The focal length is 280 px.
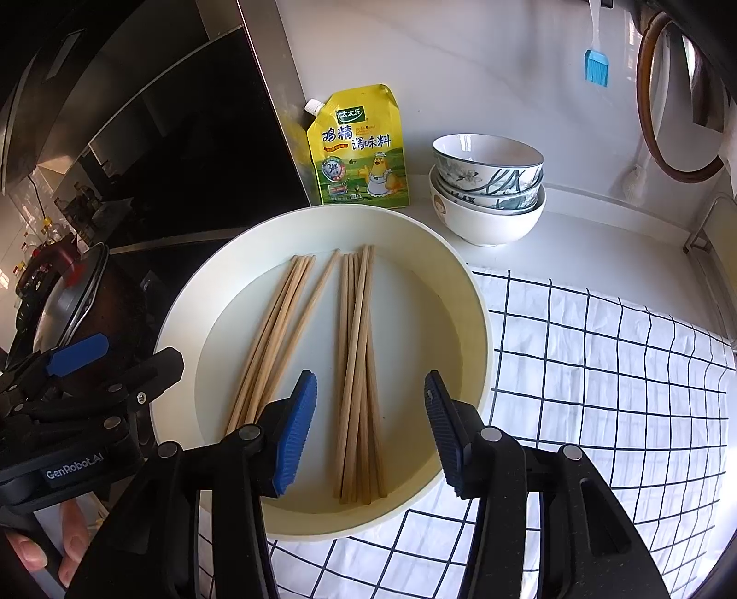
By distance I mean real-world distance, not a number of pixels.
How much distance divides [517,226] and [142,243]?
2.372ft

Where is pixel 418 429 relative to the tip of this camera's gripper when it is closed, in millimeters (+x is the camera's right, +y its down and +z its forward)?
(35, 50, 69)

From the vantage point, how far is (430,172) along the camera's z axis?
29.0cm

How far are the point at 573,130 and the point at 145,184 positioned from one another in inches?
26.29

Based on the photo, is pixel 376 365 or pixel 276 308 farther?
pixel 276 308

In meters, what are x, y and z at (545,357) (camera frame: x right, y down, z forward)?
(0.167, 0.041, 0.231)

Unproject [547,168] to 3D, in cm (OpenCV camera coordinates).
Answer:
(24.3, -20.0, 29.4)

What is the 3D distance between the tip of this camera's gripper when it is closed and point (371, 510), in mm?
90

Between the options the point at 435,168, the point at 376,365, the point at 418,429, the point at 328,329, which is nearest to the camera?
the point at 418,429

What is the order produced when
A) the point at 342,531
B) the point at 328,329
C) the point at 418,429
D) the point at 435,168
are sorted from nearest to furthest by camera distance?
the point at 342,531 < the point at 418,429 < the point at 328,329 < the point at 435,168

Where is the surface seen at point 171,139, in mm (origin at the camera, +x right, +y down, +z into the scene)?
(-281, -246, 268)

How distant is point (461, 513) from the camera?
175 mm

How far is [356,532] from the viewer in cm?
12.0

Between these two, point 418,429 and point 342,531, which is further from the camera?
point 418,429

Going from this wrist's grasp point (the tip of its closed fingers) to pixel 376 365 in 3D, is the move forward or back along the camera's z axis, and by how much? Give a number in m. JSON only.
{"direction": "forward", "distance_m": 0.103}

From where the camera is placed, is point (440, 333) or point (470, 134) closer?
point (440, 333)

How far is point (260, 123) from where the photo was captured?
0.821ft

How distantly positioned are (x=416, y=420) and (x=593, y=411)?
0.576ft

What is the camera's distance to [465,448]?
0.069 metres

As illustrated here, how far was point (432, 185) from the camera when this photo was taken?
275 millimetres

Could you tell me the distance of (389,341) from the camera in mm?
242

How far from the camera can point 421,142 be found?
316 millimetres

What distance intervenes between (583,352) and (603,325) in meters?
0.041

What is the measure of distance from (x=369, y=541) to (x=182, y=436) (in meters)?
0.182

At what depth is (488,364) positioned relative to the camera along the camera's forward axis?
0.160 m

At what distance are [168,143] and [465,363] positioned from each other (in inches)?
18.33

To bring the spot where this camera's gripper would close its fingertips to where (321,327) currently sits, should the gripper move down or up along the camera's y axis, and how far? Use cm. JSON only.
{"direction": "up", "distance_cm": 2.4}
